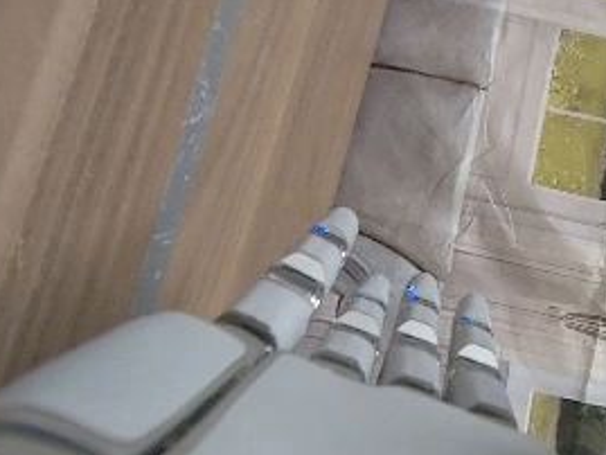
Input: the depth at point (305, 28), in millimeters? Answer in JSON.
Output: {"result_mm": 346}
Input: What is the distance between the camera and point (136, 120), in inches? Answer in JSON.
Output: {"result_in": 8.5}
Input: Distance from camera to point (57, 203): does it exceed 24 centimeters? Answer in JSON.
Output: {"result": false}
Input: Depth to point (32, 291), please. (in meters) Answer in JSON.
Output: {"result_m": 0.190}
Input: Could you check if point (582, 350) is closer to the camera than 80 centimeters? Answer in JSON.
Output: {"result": true}
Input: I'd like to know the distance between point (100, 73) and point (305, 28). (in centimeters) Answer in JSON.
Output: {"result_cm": 18.1}
